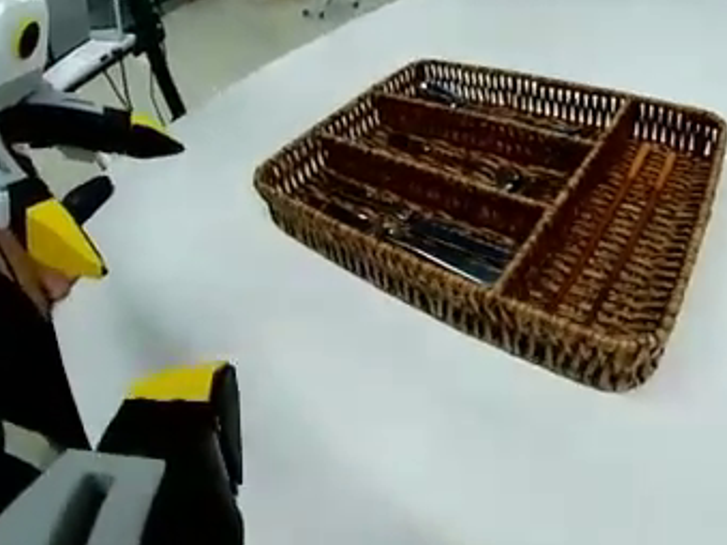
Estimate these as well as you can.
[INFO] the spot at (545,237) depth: 27.8 centimeters
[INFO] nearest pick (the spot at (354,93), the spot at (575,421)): the spot at (575,421)
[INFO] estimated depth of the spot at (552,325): 22.5 centimeters
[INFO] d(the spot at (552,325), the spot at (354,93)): 46.1 centimeters
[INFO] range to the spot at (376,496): 24.1 centimeters
